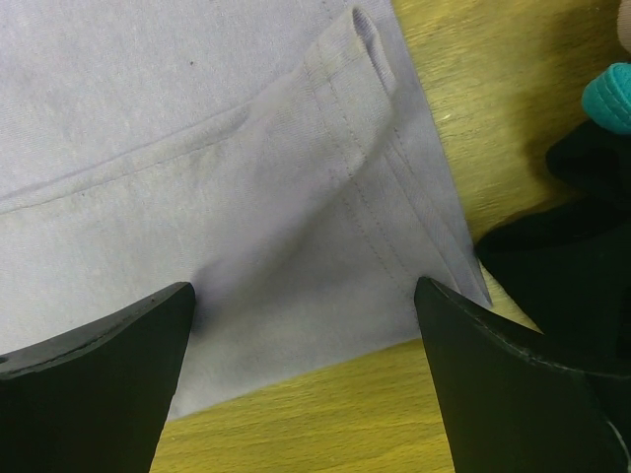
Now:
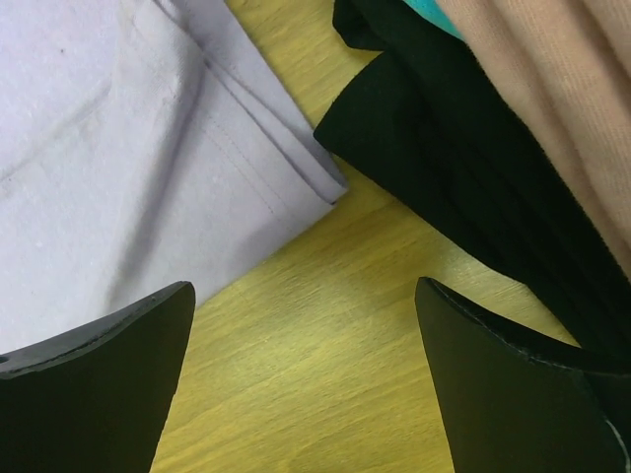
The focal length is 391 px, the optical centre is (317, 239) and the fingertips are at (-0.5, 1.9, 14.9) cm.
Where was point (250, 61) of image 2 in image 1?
[423, 142]
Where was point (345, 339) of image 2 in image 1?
[424, 448]
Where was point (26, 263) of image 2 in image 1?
[73, 288]
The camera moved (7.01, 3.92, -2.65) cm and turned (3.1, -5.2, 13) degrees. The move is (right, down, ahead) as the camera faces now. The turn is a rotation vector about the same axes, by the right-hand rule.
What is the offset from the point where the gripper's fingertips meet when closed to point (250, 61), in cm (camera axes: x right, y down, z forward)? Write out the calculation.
Match in image 1: (423, 142)
Lens distortion: small
Corrected for the turn = (423, 142) rotated by (-3.1, 5.2, -13) degrees = (437, 136)
Shift in x = 437 - 250 = 187 px
Pixels from centre = 437 - 317 = 120 px
Depth = (focal length * move right - pixels from centre * move ahead) / shift = (391 * 7.01 - 120 * (-2.65)) / 187 = (2740.91 - (-318)) / 187 = 3058.91 / 187 = 16.4 cm
Right of the camera = (x - centre x) * depth / focal length = (250 - 317) * 16.4 / 391 = -2.8 cm
Down from the camera = (y - centre y) * depth / focal length = (61 - 239) * 16.4 / 391 = -7.5 cm
Offset = (right, down, depth) - fingertips = (-2.8, -7.5, 16.4) - (-0.5, 1.9, 14.9) = (-2.3, -9.4, 1.5) cm
Between the fingers? no
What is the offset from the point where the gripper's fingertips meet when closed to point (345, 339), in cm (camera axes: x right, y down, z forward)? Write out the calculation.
Match in image 1: (424, 448)
Lens distortion: small
Corrected for the turn = (424, 448) rotated by (-3.1, 5.2, -13) degrees = (517, 448)
Shift in x = 517 - 345 = 172 px
Pixels from centre = 517 - 317 = 200 px
Depth = (focal length * move right - pixels from centre * move ahead) / shift = (391 * 7.01 - 200 * (-2.65)) / 172 = (2740.91 - (-530)) / 172 = 3270.91 / 172 = 19.0 cm
Right of the camera = (x - centre x) * depth / focal length = (345 - 317) * 19.0 / 391 = 1.4 cm
Down from the camera = (y - centre y) * depth / focal length = (339 - 239) * 19.0 / 391 = 4.9 cm
Offset = (right, down, depth) - fingertips = (1.4, 4.9, 19.0) - (-0.5, 1.9, 14.9) = (1.9, 3.0, 4.1) cm
Between the fingers? no
